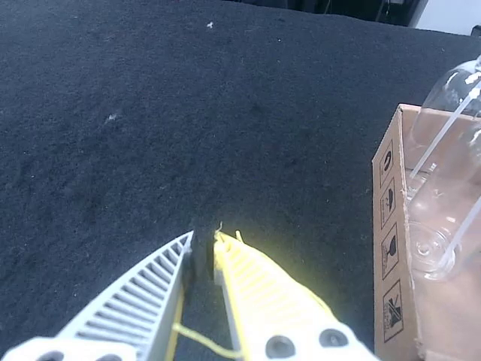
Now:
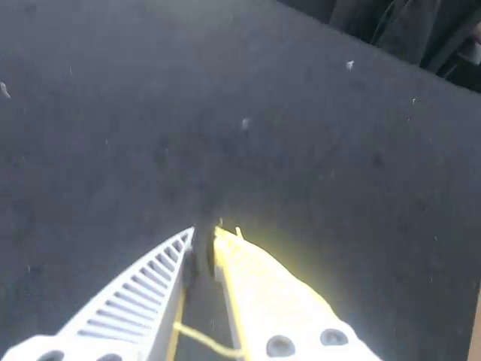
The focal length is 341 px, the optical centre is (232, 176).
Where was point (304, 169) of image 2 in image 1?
[184, 138]
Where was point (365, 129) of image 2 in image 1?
[237, 78]
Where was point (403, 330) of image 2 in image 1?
[311, 255]
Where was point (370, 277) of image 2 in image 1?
[269, 218]
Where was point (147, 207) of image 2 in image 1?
[22, 238]
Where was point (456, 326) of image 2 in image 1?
[360, 232]
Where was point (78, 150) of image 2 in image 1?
out of view
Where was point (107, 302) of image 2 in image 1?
on the gripper
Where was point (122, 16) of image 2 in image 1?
out of view
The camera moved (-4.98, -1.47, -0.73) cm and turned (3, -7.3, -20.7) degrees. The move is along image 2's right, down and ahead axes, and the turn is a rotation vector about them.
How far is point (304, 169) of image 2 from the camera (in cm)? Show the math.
Same point in image 1: (184, 138)
Lens distortion: small
Without the rotation = (184, 138) rotated by (-3, 7.3, 20.7) degrees = (240, 149)
Shift in x = 240 − 304 = -64 px
Pixels from centre = 240 − 232 = 8 px
Depth = (focal length × move right − pixels from centre × move ahead) / shift = (341 × (-4.98) − 8 × (-0.73)) / (-64) = (-1698.18 − (-5.84)) / (-64) = -1692.34 / (-64) = 26.4 cm
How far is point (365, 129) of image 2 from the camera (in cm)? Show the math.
Same point in image 1: (237, 78)
Lens distortion: small
Without the rotation = (237, 78) rotated by (-3, 7.3, 20.7) degrees = (311, 111)
Shift in x = 311 − 365 = -54 px
Pixels from centre = 311 − 232 = 79 px
Depth = (focal length × move right − pixels from centre × move ahead) / shift = (341 × (-4.98) − 79 × (-0.73)) / (-54) = (-1698.18 − (-57.67)) / (-54) = -1640.51 / (-54) = 30.4 cm
